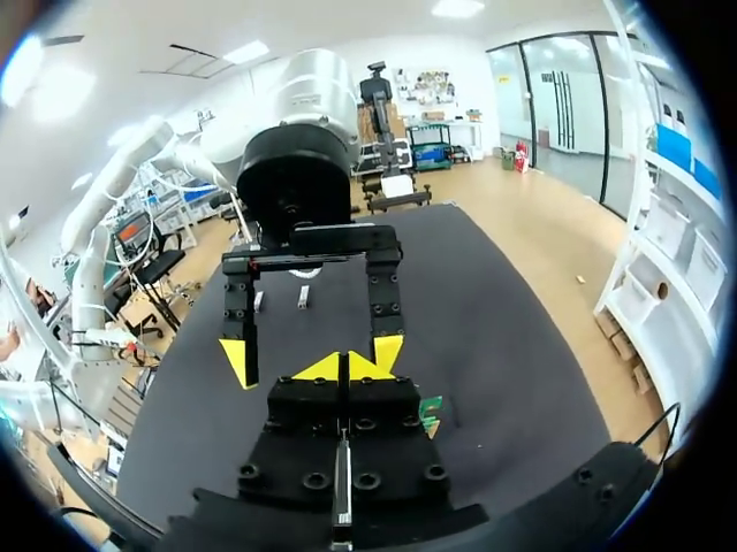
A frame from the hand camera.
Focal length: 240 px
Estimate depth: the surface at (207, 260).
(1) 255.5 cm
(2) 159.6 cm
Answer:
1
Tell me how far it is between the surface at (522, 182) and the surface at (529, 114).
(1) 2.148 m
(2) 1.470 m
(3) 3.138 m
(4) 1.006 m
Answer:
2
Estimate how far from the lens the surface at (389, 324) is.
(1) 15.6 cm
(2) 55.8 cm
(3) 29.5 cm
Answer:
1
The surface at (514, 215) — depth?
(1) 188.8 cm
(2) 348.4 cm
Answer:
1
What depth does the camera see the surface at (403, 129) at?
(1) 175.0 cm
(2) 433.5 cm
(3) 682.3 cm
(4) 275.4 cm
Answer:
4
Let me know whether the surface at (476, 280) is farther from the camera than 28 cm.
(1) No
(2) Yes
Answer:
2
